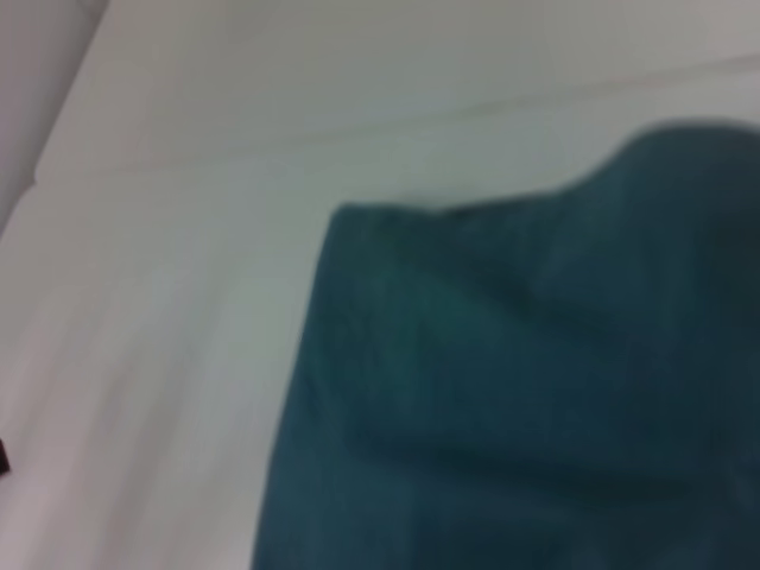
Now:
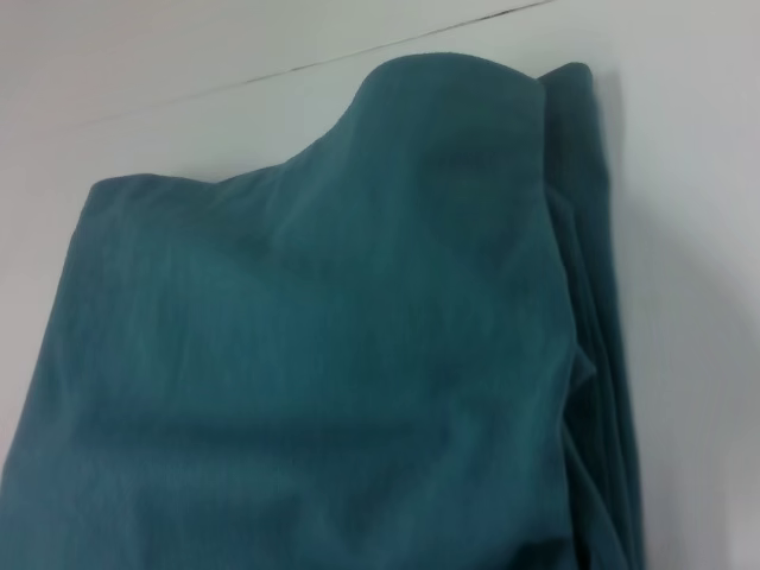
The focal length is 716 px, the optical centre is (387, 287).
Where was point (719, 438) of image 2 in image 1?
out of view
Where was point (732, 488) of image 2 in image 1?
out of view
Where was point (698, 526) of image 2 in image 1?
out of view
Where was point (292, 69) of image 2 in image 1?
[515, 95]
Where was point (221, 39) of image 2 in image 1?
[438, 59]
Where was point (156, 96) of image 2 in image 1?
[373, 113]
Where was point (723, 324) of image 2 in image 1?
out of view
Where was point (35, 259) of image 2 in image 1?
[264, 262]
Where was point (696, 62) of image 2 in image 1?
out of view
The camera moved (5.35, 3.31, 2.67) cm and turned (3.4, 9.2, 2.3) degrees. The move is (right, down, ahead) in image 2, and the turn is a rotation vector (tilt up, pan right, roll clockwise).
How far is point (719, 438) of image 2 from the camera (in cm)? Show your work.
In image 1: out of view, so can't triangulate
Depth by eye ~ 21.1 cm
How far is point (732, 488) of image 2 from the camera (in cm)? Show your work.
In image 1: out of view, so can't triangulate
Depth by eye ~ 20.4 cm
